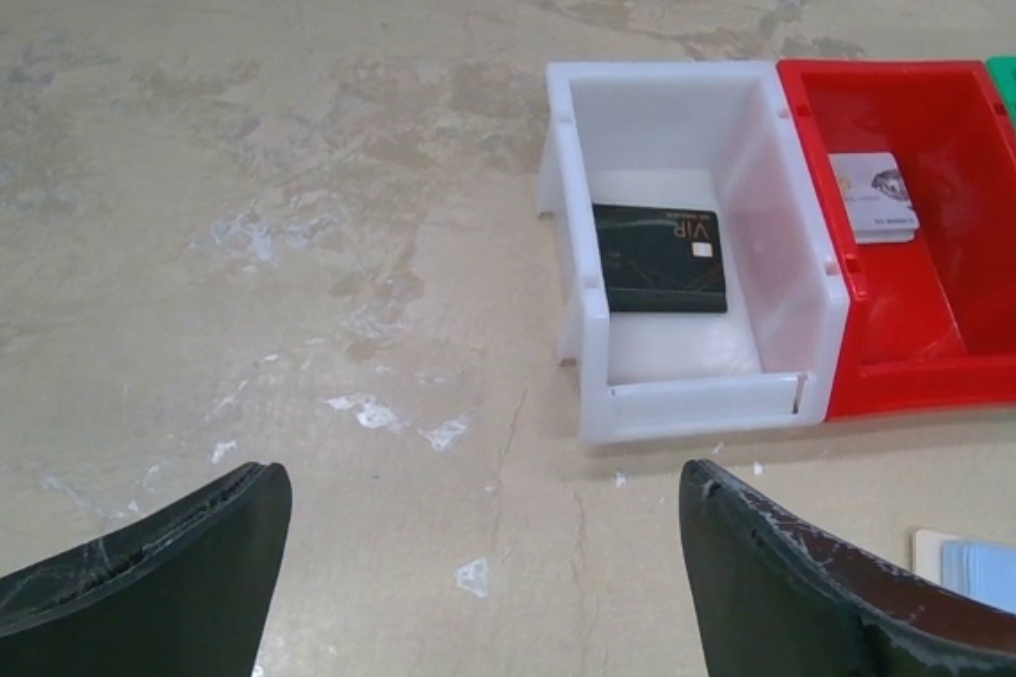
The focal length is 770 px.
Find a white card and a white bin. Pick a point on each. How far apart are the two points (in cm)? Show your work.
White card: pixel (879, 207), depth ≈ 44.4 cm
White bin: pixel (669, 136), depth ≈ 42.0 cm
Gap across the image ≈ 13.2 cm
Depth gap = 44.4 − 42.0 = 2.4 cm
Straight-line distance = √(gap across the image² + depth gap²) = √(13.2² + 2.4²) = 13.4 cm
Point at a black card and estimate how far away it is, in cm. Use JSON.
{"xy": [658, 243], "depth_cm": 42.5}
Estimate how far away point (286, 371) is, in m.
0.38
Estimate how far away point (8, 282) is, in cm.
38.5
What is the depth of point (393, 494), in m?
0.36
